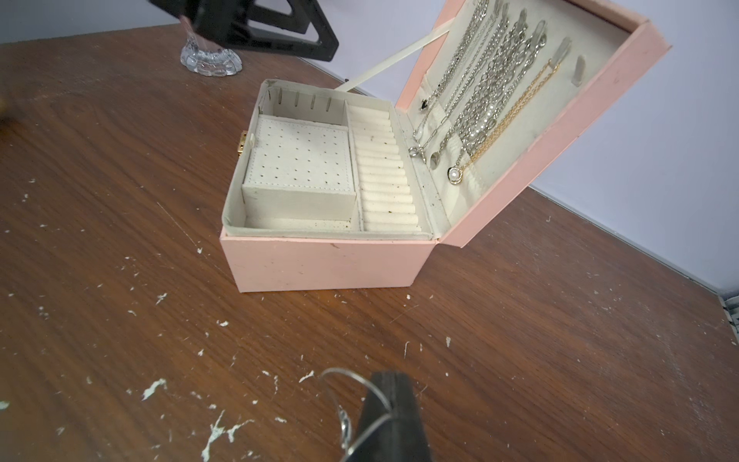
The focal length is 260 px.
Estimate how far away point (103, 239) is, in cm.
24.7
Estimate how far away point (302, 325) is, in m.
0.25
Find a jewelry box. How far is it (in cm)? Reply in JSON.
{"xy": [342, 207], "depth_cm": 26.4}
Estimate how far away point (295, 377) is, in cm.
22.0
